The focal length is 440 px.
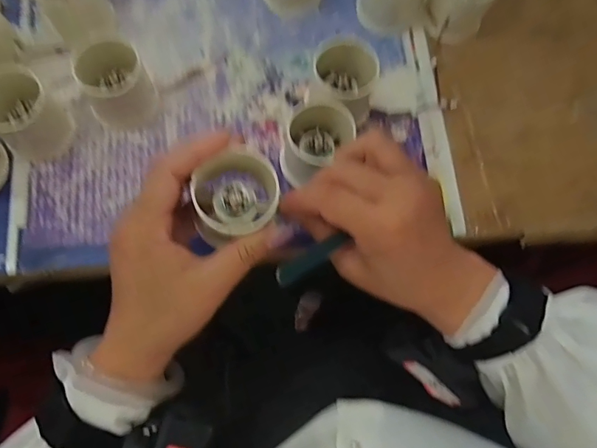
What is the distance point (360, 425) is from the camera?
33.2 cm

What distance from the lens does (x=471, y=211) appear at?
370 millimetres

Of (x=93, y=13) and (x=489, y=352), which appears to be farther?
(x=93, y=13)

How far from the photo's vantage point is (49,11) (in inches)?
14.17

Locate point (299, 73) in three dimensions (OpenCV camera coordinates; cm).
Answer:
(0.0, -13.3, 39.4)

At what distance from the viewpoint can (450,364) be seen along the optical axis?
1.007ft

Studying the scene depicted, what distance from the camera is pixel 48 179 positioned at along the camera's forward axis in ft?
1.152

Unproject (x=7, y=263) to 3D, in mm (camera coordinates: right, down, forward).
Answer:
(-226, 31, 329)

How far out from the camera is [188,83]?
386 millimetres

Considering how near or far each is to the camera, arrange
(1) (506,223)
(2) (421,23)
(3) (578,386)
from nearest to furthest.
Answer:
(3) (578,386) → (1) (506,223) → (2) (421,23)

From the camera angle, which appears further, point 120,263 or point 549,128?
point 549,128

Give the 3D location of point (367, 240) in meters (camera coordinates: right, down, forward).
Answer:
(0.040, 0.010, 0.258)

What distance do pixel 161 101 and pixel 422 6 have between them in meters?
0.249

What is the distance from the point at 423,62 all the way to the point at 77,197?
0.321 meters

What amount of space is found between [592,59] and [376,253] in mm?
319

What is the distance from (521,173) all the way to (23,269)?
41.4 cm

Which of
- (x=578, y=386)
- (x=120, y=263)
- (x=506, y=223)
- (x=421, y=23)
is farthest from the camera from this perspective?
(x=421, y=23)

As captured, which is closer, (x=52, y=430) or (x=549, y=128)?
(x=52, y=430)

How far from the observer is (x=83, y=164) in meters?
0.357

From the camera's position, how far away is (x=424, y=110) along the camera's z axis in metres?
0.390

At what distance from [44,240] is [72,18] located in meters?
0.192

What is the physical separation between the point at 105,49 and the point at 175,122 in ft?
0.244

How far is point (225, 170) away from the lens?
260 millimetres
